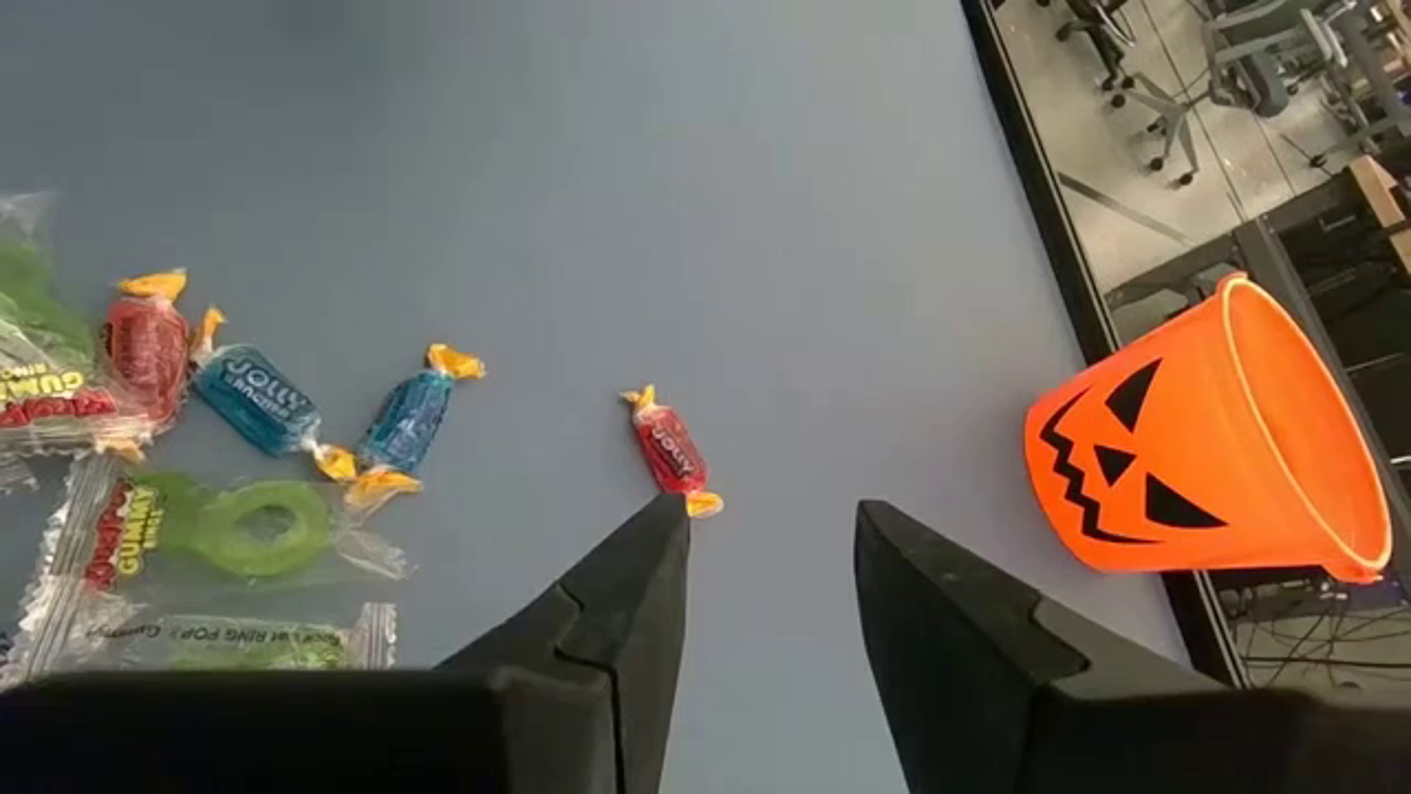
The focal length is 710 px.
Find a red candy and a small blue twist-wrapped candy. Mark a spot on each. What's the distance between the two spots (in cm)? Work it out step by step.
Red candy: at (669, 448), depth ~ 25.3 cm
Small blue twist-wrapped candy: at (243, 387), depth ~ 18.1 cm
Difference in the image plane ~ 10.7 cm
Depth difference = 25.3 - 18.1 = 7.2 cm
Total distance = sqrt(difference in the image plane**2 + depth difference**2) = sqrt(10.7**2 + 7.2**2) = 12.9 cm
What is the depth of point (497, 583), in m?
0.21
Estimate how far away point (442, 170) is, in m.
0.25
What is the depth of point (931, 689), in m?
0.08
